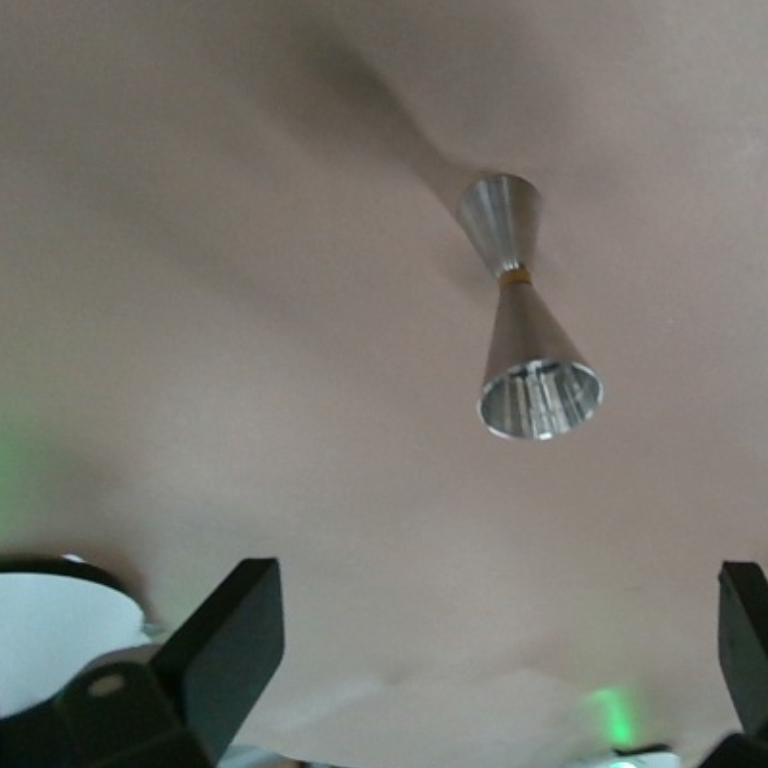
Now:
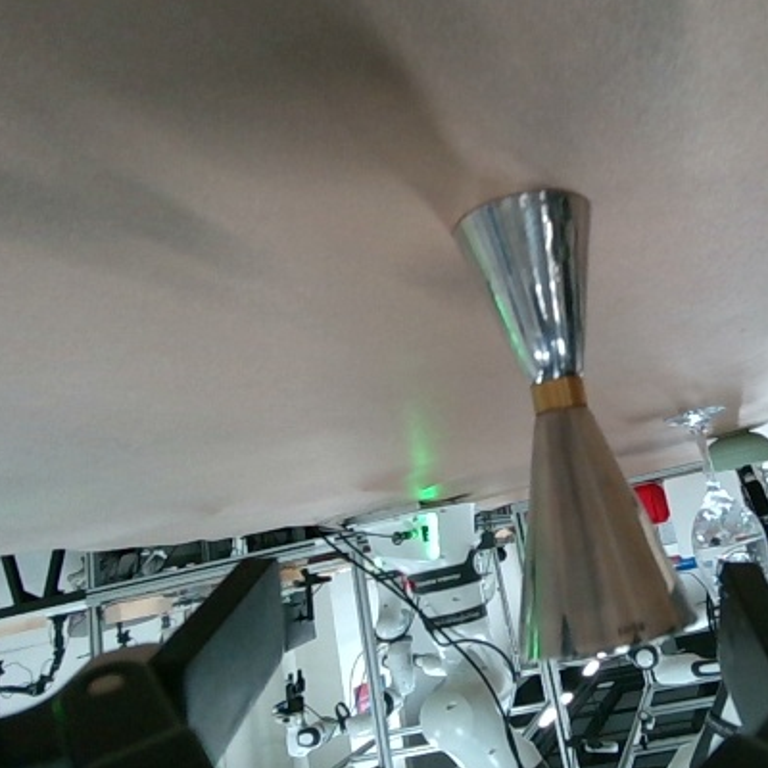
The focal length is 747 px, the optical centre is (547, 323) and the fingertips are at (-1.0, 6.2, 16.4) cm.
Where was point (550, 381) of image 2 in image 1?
[504, 274]
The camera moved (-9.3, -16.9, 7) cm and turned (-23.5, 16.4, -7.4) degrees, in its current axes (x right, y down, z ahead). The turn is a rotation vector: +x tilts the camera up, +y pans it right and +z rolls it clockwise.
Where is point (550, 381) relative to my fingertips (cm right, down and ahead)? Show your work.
In image 1: (504, 274)
Lens distortion: small
With the camera's turn undone = (504, 274) rotated by (23.5, -16.4, 7.4) degrees = (287, -100)
Parallax in y = -100 − 381 = -481 px
Pixels from centre = -100 − 323 = -423 px
Depth = (focal length × move down − pixels from centre × move ahead) / parallax = (747 × (-16.9) − (-423) × 7) / (-481) = (-12624.3 − (-2961)) / (-481) = -9663.3 / (-481) = 20.1 cm
Right of the camera = (x − centre x) × depth / focal length = (550 − 547) × 20.1 / 747 = 0.1 cm
Down from the camera = (y − centre y) × depth / focal length = (381 − 323) × 20.1 / 747 = 1.6 cm
From the fingertips = (right, down, depth) − fingertips = (0.1, 1.6, 20.1) − (-1.0, 6.2, 16.4) = (1.1, -4.6, 3.7) cm
Is that point where the fingertips would close? no
